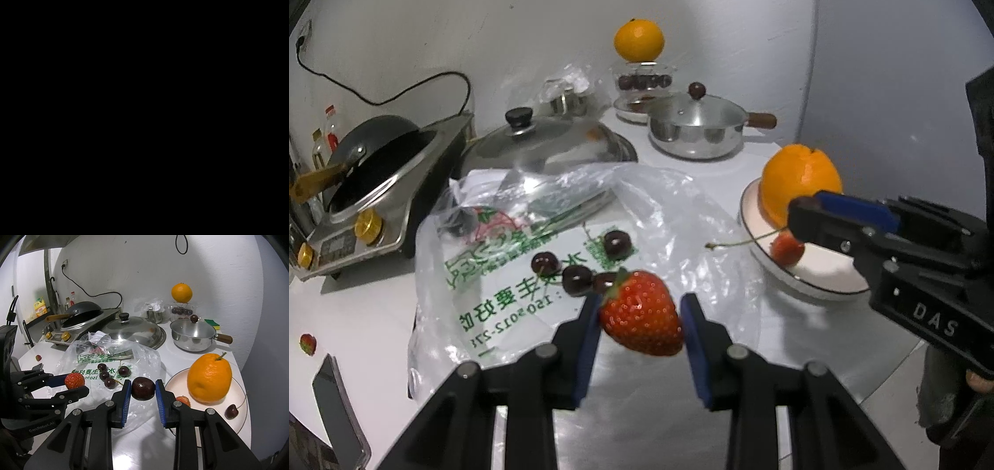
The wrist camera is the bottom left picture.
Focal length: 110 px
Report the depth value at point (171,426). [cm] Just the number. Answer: 6.4
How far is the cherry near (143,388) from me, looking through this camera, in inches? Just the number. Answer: 4.4
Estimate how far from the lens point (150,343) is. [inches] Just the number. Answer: 15.4
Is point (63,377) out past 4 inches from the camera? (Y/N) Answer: Y
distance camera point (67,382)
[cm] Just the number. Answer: 13.5
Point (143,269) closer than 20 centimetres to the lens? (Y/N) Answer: N
